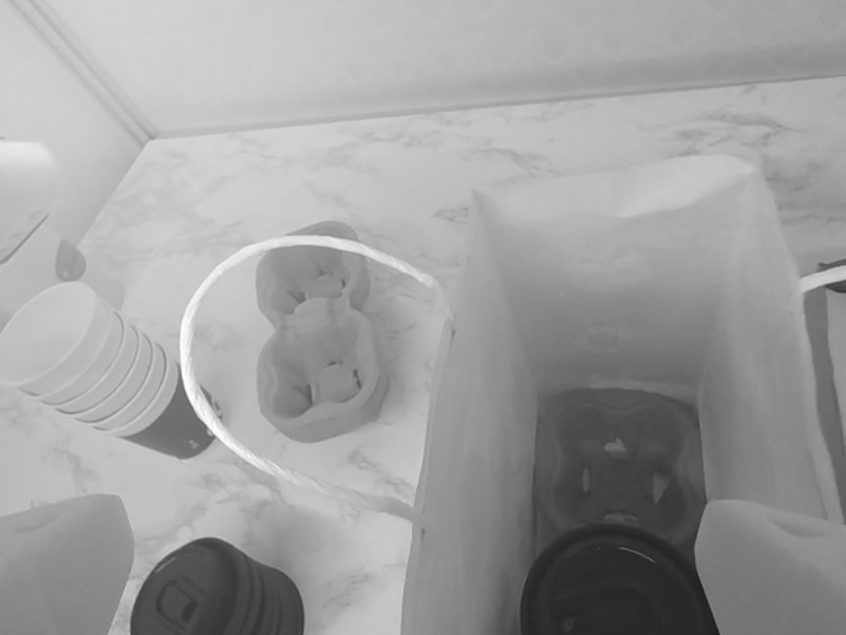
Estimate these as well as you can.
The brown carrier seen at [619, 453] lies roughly 0.366 meters from the fingertips.
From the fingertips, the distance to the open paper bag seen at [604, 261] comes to 0.209 meters.
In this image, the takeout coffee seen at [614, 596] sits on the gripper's right.
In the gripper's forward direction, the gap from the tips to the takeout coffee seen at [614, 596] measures 0.112 meters.
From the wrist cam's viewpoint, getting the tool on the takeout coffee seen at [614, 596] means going down.
